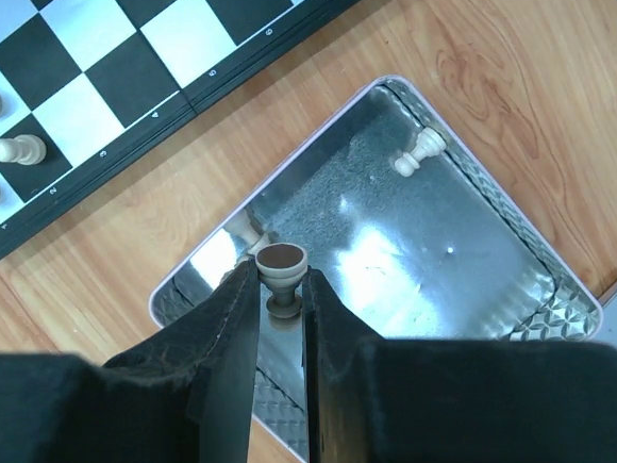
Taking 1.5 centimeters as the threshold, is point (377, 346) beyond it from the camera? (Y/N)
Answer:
Y
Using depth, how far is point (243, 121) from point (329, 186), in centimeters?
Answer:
6.1 centimeters
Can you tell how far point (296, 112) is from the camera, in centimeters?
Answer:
25.6 centimeters
